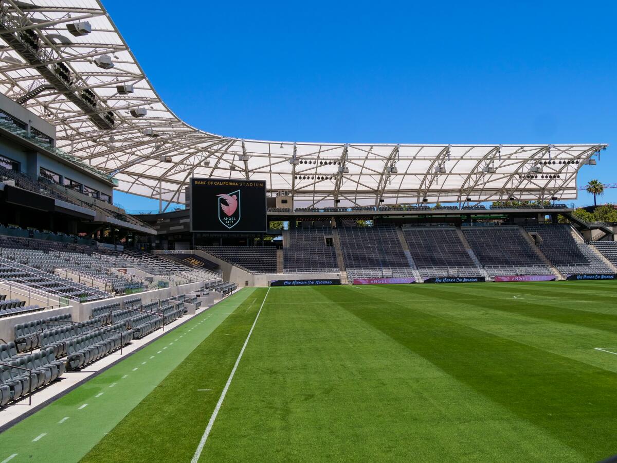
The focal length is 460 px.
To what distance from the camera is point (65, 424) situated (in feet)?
27.9

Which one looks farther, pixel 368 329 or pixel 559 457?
pixel 368 329

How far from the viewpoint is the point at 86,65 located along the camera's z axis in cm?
3184

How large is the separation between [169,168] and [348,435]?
56.7m

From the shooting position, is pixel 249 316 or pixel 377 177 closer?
pixel 249 316

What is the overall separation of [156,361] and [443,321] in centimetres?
1278

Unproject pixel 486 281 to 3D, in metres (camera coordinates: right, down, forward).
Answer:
(22.22, 6.27, 57.00)

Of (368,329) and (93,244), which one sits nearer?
(368,329)

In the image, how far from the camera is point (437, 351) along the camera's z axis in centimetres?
1416

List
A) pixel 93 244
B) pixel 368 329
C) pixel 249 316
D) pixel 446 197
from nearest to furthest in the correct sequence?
pixel 368 329
pixel 249 316
pixel 93 244
pixel 446 197

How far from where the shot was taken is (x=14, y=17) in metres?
24.4

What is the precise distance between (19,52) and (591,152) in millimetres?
64559

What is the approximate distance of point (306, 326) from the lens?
796 inches

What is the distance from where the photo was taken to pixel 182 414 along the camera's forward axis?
8.91 meters

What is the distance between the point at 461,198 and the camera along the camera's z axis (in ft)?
232

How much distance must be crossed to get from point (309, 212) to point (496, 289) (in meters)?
31.9

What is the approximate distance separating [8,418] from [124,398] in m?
2.17

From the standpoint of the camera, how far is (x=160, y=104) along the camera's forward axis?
38344mm

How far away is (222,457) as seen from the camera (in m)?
6.88

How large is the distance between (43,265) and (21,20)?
1293cm

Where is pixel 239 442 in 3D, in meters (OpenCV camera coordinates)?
(-1.12, 3.44, 7.45)

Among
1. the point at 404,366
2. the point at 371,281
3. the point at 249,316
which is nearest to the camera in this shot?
the point at 404,366

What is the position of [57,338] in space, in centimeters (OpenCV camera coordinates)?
(-778, 331, 1412)
